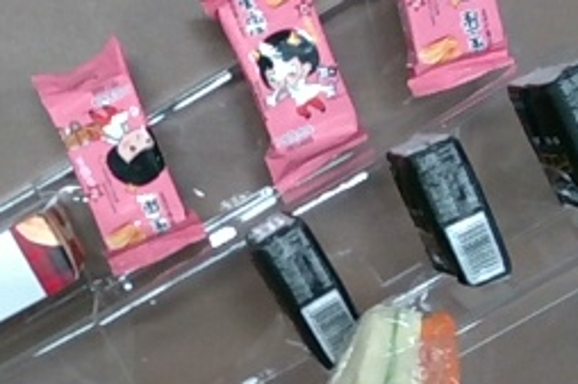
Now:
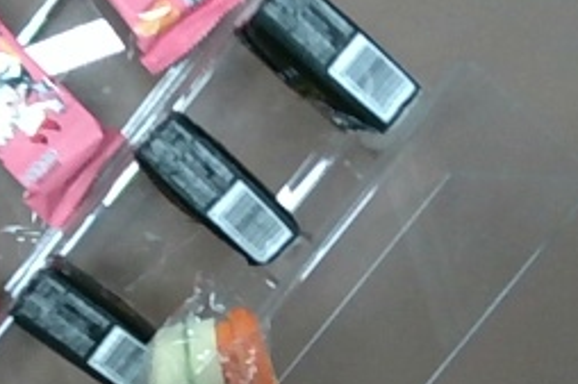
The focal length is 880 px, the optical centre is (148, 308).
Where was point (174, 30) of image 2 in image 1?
[446, 66]
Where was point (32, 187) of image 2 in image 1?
[281, 150]
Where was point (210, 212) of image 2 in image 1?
[448, 227]
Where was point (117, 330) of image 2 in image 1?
[334, 292]
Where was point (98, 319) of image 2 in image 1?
[324, 278]
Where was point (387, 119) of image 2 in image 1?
out of view
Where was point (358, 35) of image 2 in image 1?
out of view
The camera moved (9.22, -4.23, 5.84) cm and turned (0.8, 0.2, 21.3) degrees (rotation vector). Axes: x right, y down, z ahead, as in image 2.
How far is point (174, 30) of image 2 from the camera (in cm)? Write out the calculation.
Same point in image 1: (446, 66)
Lens distortion: small
With the camera's turn undone = (446, 66) rotated by (-0.8, -0.2, -21.3) degrees = (336, -11)
Shift in x = 336 - 174 = 162 px
Pixels from centre = 336 - 148 = 188 px
Depth = (focal length * move right - pixels from centre * move ahead) / shift = (880 * 9.22 - 188 * 5.84) / 162 = (8113.6 - 1097.92) / 162 = 7015.68 / 162 = 43.3 cm
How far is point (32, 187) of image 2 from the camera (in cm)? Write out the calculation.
Same point in image 1: (281, 150)
Lens distortion: small
With the camera's turn undone = (281, 150) rotated by (-0.8, -0.2, -21.3) degrees = (214, 126)
Shift in x = 214 - 32 = 182 px
Pixels from centre = 214 - 148 = 66 px
Depth = (focal length * move right - pixels from centre * move ahead) / shift = (880 * 9.22 - 66 * 5.84) / 182 = (8113.6 - 385.44) / 182 = 7728.16 / 182 = 42.5 cm
